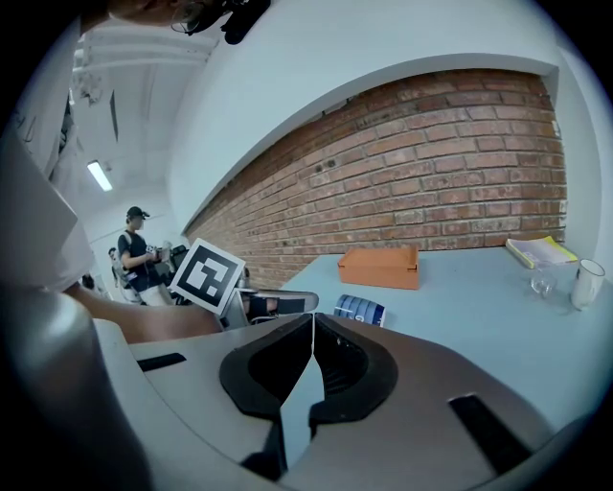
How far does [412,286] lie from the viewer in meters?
0.334

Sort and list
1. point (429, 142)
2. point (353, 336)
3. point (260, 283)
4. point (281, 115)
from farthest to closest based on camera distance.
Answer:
point (260, 283), point (281, 115), point (429, 142), point (353, 336)

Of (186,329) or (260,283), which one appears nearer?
(186,329)

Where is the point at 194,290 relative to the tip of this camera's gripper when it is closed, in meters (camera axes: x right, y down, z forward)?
(-0.110, -0.007, 0.013)

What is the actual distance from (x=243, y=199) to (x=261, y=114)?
64.3 cm

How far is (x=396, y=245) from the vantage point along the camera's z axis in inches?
22.05

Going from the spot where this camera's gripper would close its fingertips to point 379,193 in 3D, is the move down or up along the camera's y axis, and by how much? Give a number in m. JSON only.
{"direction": "up", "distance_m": 0.259}

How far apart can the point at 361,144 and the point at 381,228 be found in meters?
0.355

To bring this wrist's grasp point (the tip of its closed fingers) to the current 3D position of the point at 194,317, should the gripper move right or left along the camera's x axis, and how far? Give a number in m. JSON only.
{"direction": "left", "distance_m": 0.131}

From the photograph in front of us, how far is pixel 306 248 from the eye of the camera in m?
0.853

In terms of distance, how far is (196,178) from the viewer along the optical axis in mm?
1190

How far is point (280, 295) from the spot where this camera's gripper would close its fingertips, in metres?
0.074

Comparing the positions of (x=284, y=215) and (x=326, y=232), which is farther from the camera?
(x=284, y=215)

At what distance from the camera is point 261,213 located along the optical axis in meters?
0.972

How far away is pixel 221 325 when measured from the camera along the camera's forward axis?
0.123m

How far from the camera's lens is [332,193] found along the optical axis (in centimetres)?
63.8

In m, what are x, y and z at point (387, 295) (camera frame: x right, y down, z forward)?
(0.208, 0.139, 0.355)

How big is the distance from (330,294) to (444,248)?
0.482 m

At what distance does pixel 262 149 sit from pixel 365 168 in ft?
1.809

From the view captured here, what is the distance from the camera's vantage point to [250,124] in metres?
0.582

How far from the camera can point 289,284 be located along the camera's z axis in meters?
0.577

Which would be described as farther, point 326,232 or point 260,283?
point 260,283

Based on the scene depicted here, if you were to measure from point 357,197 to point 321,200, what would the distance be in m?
0.180

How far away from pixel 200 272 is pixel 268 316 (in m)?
0.095

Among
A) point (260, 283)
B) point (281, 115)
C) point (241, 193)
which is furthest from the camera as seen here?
point (260, 283)

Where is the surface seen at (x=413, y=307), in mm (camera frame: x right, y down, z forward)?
(243, 149, 286)

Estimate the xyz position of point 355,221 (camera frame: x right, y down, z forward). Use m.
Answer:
(0.200, -0.107, 0.625)
